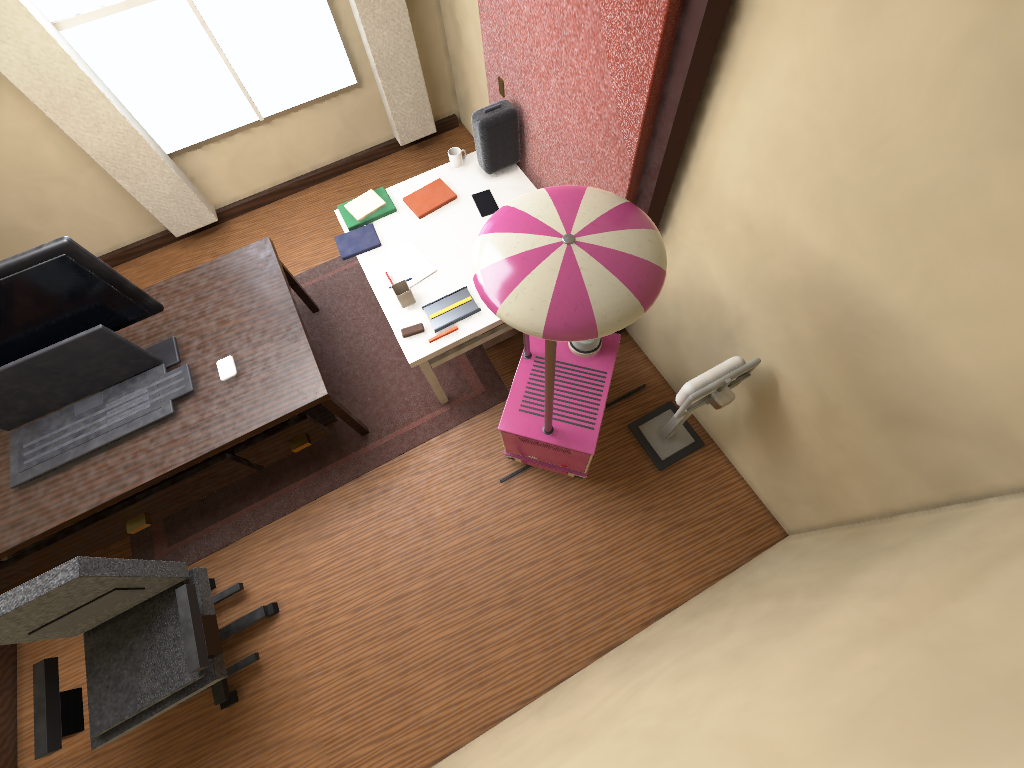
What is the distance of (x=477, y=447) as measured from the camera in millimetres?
2856

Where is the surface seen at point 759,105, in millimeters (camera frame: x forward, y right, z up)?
(1458, 851, 958)

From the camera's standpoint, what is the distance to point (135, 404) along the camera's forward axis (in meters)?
2.251

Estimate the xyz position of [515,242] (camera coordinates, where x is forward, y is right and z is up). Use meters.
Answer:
(1.263, 0.010, 0.421)

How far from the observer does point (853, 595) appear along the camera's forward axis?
1273 millimetres

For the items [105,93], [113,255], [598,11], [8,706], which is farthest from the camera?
[113,255]

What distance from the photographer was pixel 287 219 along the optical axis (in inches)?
153.31

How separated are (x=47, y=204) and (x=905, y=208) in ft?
17.050

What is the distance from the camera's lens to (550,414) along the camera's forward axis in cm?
197.7

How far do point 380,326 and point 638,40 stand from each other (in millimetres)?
2436

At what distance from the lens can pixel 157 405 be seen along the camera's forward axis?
2243 millimetres

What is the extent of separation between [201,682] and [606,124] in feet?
10.368

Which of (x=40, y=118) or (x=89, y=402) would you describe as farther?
(x=40, y=118)

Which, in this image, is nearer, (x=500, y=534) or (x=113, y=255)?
(x=500, y=534)

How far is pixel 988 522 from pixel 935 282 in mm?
709

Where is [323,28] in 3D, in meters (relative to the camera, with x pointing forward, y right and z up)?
(3.142, -1.397, 2.634)

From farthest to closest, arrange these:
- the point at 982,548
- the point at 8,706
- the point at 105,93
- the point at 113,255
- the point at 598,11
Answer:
the point at 113,255 → the point at 105,93 → the point at 8,706 → the point at 598,11 → the point at 982,548

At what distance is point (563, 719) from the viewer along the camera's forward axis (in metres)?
1.704

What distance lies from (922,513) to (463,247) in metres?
2.505

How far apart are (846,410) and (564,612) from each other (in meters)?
1.738

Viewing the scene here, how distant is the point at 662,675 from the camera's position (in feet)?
5.061

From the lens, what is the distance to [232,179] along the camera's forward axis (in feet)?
12.260

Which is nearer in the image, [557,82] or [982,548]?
[982,548]
